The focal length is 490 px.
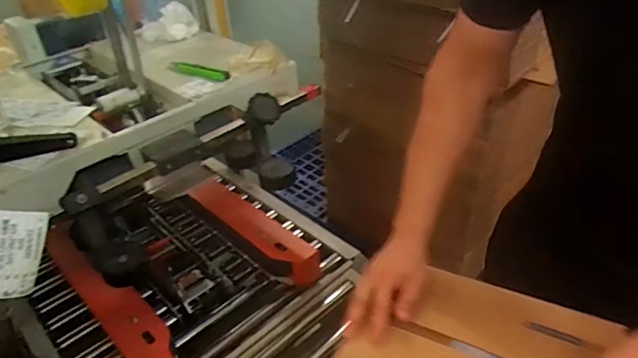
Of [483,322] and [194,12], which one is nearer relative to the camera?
[483,322]

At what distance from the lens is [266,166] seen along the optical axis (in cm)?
102.9

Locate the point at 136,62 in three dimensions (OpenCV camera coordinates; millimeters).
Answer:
(-357, -229, 959)

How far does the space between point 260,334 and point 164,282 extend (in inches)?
10.80

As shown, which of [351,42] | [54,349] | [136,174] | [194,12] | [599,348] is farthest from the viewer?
[351,42]

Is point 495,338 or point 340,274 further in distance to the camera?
point 340,274

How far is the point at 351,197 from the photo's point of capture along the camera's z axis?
6.071 ft

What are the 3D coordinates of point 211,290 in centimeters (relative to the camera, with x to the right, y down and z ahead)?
(-25.7, 26.9, 117.8)

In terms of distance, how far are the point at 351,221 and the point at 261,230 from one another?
30.56 inches

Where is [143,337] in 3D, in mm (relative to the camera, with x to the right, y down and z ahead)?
(-343, 310, 959)

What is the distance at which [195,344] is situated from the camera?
105.2cm

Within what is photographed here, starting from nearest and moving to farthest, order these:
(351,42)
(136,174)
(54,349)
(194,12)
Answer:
1. (136,174)
2. (54,349)
3. (194,12)
4. (351,42)

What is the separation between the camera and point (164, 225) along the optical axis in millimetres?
1390

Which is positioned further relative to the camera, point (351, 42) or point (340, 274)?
point (351, 42)

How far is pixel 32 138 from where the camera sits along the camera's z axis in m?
0.859

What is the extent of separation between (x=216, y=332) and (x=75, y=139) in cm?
50.2

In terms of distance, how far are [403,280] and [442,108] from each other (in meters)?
0.246

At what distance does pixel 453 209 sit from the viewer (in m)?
1.318

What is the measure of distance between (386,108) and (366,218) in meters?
0.451

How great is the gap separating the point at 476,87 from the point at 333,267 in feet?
2.054

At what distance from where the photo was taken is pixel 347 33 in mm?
1425

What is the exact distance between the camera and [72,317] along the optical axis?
1.151 metres

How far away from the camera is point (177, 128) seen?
94.3cm
